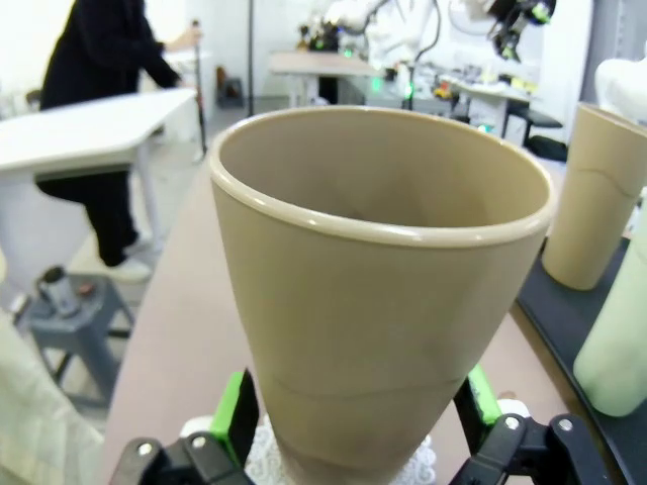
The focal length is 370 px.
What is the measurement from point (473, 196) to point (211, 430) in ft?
0.330

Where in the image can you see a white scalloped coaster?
(420,475)

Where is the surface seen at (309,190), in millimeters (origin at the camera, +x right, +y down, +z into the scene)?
(-4, -18, 113)

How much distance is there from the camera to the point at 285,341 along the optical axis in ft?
0.231

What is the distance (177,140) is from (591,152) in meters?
3.733

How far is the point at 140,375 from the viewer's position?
0.202m

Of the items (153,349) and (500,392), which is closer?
(500,392)

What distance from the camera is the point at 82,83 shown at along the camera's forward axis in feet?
3.164

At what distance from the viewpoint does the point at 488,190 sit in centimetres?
9.5

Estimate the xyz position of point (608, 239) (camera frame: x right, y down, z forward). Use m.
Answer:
(0.242, -0.007, 0.246)

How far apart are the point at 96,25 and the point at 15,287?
137.4 cm

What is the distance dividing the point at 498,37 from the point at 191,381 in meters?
0.677

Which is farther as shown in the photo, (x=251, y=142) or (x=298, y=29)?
(x=298, y=29)

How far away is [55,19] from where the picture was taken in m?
2.818

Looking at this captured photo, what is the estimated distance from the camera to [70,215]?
2.024 m

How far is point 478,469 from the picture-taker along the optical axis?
0.068 meters

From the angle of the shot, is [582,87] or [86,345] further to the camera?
[582,87]

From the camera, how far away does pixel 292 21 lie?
3871 mm
